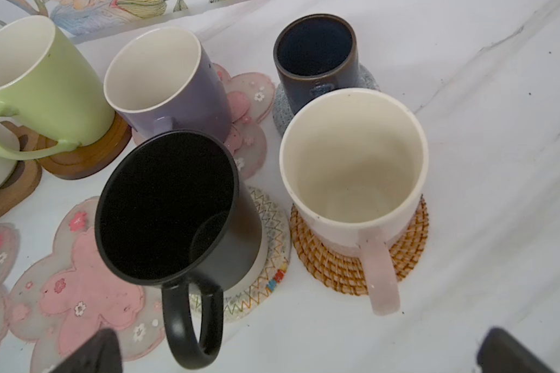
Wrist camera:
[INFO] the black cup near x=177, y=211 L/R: left
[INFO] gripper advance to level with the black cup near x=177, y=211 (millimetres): 165
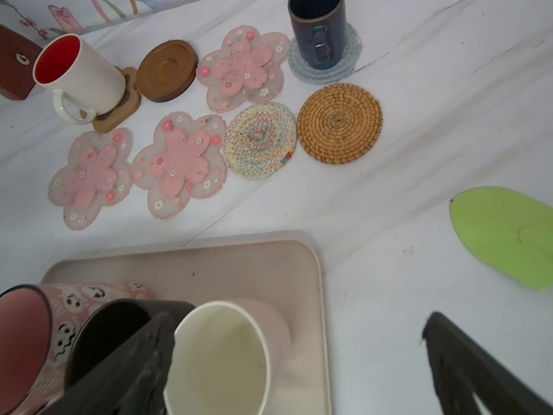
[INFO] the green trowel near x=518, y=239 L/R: right
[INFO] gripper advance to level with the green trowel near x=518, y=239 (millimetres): 126
